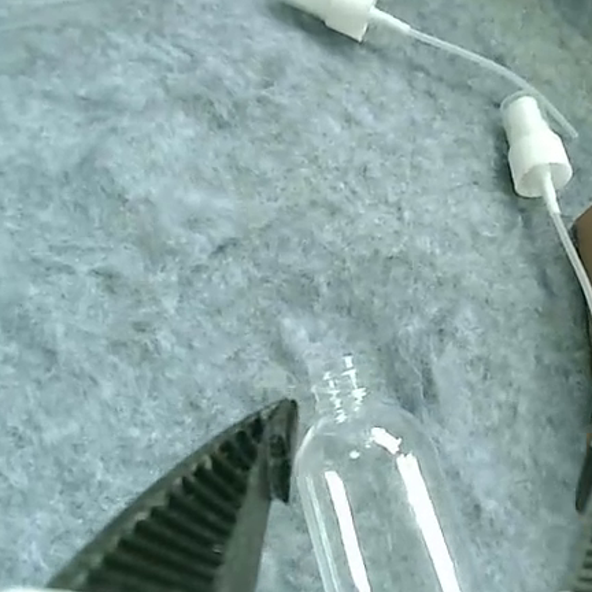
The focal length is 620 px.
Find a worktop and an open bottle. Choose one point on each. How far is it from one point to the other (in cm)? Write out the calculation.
Worktop: pixel (103, 247), depth ≈ 20.3 cm
Open bottle: pixel (376, 522), depth ≈ 19.5 cm
Difference in the image plane ≈ 12.5 cm
Depth difference = 20.3 − 19.5 = 0.8 cm
Straight-line distance = √(difference in the image plane² + depth difference²) = √(12.5² + 0.8²) = 12.5 cm
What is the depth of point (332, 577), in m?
0.186
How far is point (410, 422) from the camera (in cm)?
21.0
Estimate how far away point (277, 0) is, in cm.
26.3
